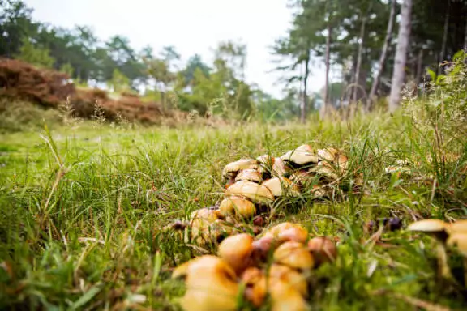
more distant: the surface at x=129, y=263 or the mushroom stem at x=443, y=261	the surface at x=129, y=263
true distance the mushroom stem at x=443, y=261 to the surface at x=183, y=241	14.2 in
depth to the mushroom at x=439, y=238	13.2 in
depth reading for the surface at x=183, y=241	18.7 in
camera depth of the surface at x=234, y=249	14.1 in
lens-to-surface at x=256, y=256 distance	14.5 in
